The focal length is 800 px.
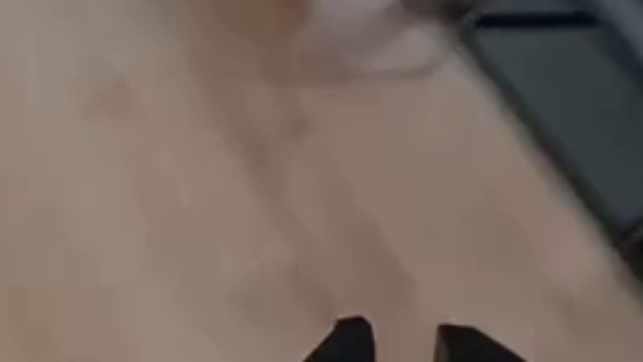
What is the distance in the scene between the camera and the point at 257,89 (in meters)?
0.44

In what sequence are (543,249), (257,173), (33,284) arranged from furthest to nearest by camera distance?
1. (543,249)
2. (257,173)
3. (33,284)

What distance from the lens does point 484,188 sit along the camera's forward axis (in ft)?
1.52

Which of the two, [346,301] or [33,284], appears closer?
[33,284]

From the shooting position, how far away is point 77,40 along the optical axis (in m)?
0.42

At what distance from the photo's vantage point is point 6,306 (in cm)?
30.7

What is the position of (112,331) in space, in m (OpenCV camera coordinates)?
(-0.083, 0.060, 0.317)

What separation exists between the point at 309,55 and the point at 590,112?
1.86m

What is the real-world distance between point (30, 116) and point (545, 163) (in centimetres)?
30.5

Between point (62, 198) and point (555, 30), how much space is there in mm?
2309

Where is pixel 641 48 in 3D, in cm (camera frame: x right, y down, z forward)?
(103.1, -42.7, 255.9)

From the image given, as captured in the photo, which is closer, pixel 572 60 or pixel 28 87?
pixel 28 87

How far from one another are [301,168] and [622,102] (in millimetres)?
2063

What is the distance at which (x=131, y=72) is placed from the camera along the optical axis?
41.8 centimetres

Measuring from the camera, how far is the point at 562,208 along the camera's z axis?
478mm

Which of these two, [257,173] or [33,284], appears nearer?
[33,284]

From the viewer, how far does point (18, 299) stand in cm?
31.1

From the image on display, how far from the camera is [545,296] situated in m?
0.42

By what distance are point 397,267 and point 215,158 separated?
0.346 ft

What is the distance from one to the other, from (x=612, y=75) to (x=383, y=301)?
7.195 feet

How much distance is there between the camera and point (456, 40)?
0.56 m

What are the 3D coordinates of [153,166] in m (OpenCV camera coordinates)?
(-0.079, -0.007, 0.382)

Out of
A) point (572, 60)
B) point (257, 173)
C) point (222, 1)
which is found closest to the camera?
point (257, 173)
